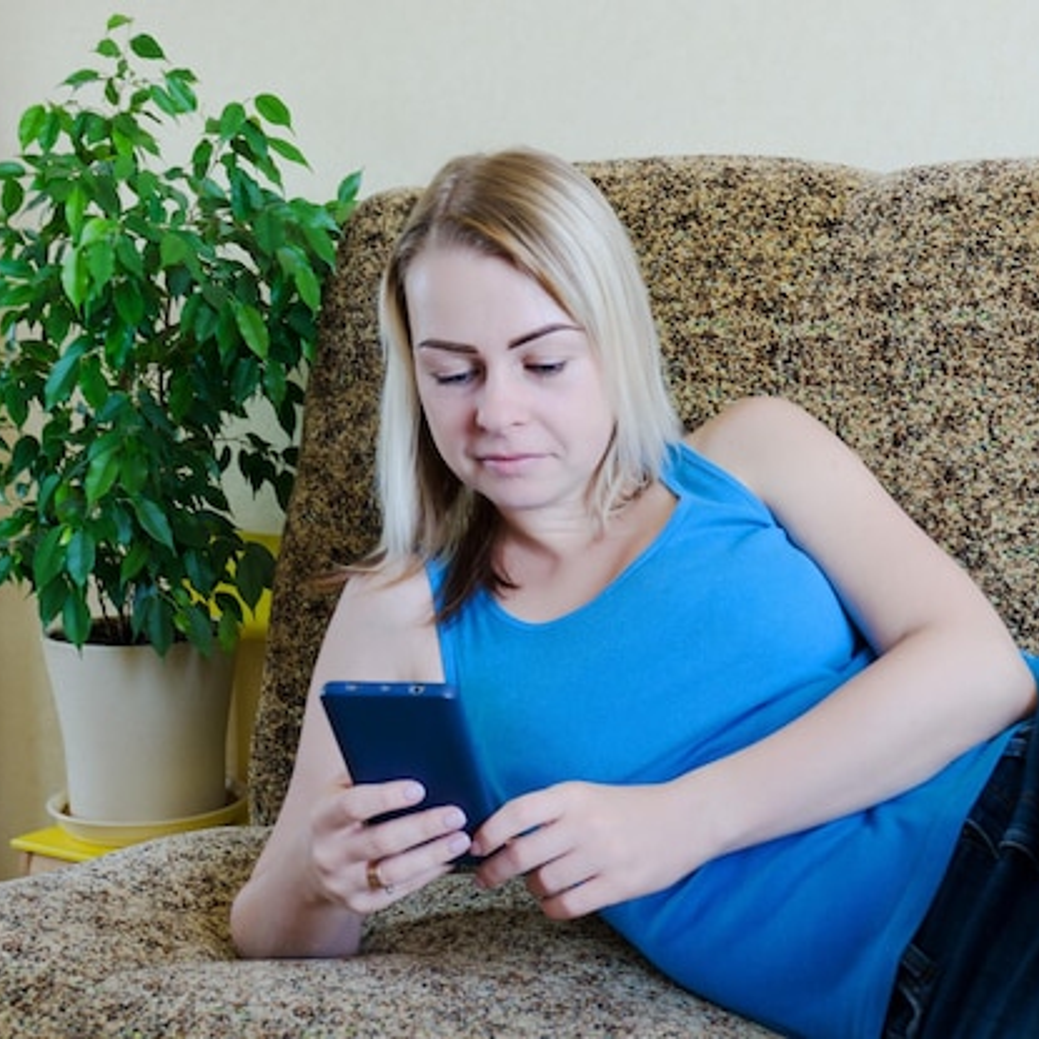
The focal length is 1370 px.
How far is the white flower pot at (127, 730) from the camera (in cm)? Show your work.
Edges: (45, 667), (235, 667)
Actual span ≈ 24.1 cm
Span in pixels = 235 - 45 = 190 px
Distance from the camera = focal length · actual span / span in pixels = 1370 · 24.1 / 190 = 173.8 cm
